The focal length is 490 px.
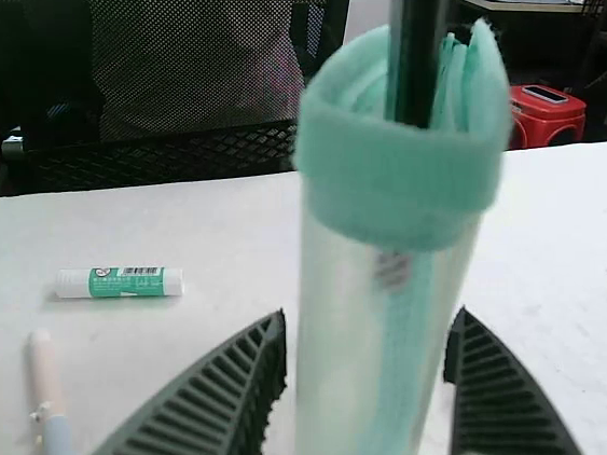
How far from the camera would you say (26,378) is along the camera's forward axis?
0.281 m

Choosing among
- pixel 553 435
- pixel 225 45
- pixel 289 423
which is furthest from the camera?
pixel 225 45

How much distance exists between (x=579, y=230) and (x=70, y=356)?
449 millimetres

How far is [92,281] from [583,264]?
0.398 metres

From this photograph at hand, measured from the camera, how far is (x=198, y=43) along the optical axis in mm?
673

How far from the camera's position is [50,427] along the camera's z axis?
0.240 m

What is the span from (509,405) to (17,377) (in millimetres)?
281

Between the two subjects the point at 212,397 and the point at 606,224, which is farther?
the point at 606,224

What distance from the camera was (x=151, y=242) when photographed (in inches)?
15.33

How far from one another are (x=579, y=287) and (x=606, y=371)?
0.289 ft

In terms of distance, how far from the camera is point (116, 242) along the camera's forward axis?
387 mm

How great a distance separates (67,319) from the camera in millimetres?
319

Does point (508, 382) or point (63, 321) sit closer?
point (508, 382)

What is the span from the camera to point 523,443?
8.2 centimetres

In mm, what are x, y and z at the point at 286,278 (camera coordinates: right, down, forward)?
(-13, 38, 358)

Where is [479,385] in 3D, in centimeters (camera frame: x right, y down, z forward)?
(3.5, 3.1, 9.8)

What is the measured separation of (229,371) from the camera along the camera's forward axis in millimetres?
103
